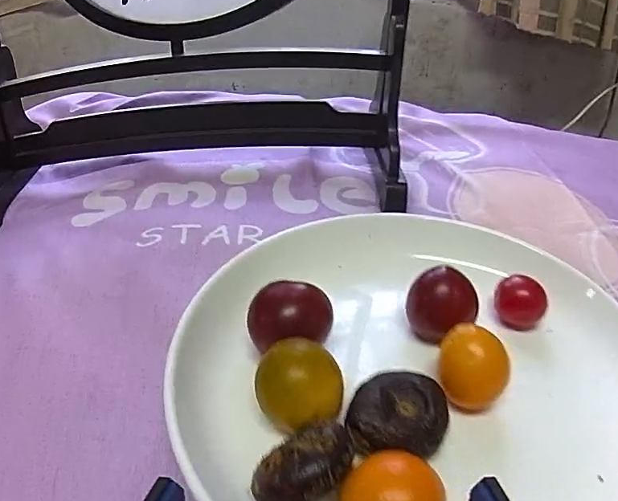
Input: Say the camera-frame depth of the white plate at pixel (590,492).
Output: It's 17.9 cm away.
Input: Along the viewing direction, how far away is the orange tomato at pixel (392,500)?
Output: It's 14.7 cm away.
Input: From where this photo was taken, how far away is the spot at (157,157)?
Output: I'd estimate 42.8 cm.
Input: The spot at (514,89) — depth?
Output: I'd estimate 100.5 cm.
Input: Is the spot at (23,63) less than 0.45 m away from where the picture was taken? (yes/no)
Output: no
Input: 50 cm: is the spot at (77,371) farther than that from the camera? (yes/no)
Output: no
